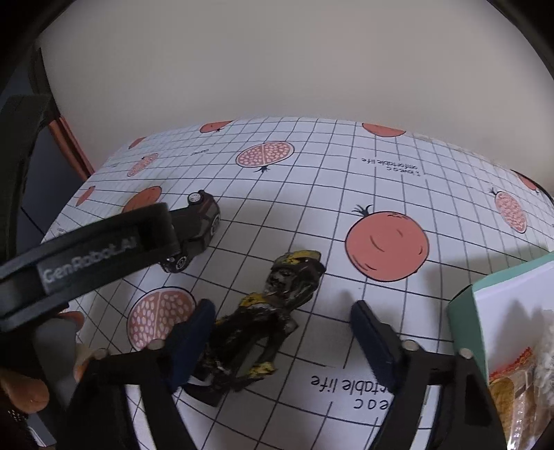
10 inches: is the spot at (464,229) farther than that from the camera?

no

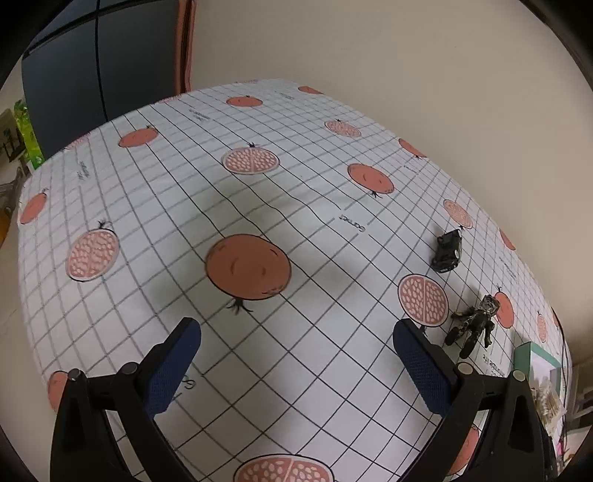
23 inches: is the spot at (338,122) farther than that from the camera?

no

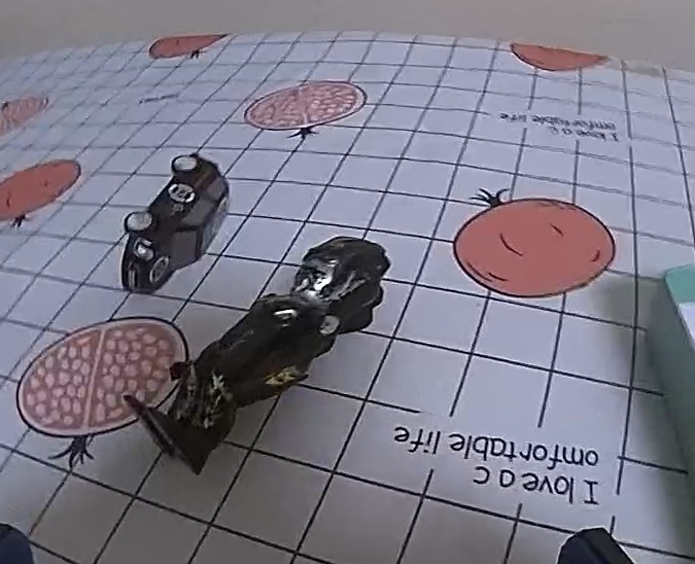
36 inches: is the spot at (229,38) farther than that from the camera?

no

